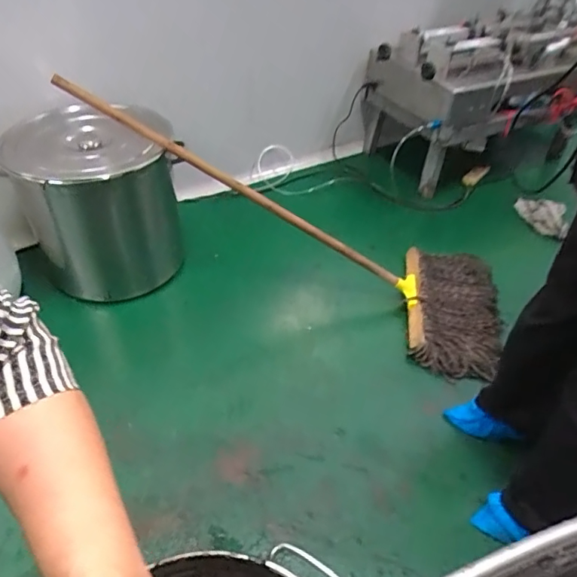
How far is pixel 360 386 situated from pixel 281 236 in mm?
616

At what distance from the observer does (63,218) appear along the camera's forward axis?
136.9 cm

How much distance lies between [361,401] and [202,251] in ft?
2.624

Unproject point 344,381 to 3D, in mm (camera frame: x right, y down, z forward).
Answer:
(159, 264, 1411)

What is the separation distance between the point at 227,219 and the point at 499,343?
0.983 metres

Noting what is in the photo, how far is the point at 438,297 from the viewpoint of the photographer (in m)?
1.535

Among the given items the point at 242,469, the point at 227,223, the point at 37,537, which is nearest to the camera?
the point at 37,537

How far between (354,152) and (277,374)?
3.942 feet

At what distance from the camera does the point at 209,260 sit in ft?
5.789

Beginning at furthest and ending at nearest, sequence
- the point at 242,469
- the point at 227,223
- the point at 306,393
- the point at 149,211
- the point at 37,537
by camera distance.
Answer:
the point at 227,223 > the point at 149,211 > the point at 306,393 > the point at 242,469 > the point at 37,537

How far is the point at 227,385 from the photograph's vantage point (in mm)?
1391

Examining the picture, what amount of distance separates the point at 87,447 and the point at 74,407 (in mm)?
31

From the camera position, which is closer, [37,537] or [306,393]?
[37,537]

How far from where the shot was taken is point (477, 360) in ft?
4.440

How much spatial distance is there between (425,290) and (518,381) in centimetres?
61.9

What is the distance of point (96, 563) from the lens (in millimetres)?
262

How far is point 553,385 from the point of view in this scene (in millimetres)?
902

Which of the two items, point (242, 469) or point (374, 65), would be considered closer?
point (242, 469)

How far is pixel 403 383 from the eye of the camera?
53.58 inches

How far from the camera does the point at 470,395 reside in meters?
1.282

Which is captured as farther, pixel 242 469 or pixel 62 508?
pixel 242 469

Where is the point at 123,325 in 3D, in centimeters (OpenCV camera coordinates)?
(-49.2, 10.9, 148.0)

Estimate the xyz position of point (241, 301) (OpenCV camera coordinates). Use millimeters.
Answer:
(-163, 46, 1722)
